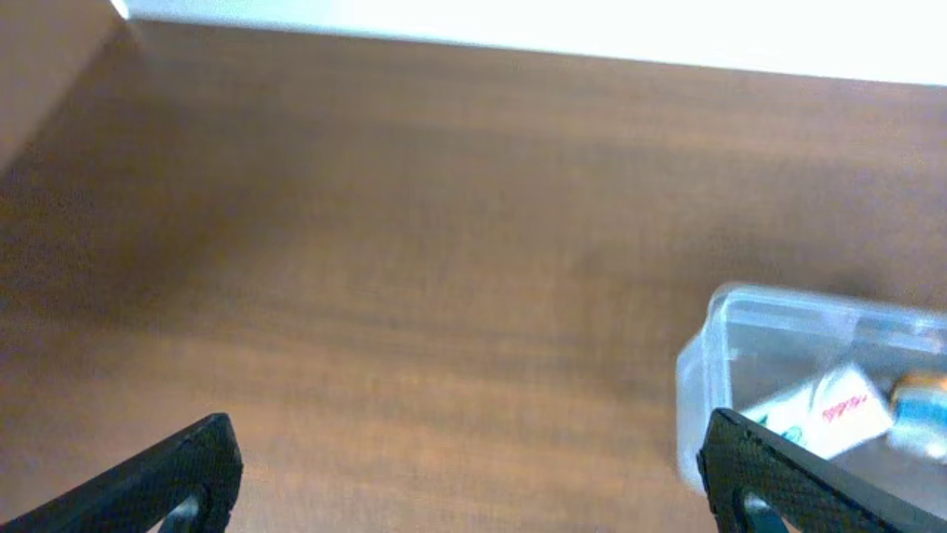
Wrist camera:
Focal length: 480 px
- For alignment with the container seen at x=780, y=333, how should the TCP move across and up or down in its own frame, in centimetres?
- Right: 22.6 cm; down: 12.7 cm.
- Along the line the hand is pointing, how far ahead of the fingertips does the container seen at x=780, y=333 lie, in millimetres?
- 225 mm.
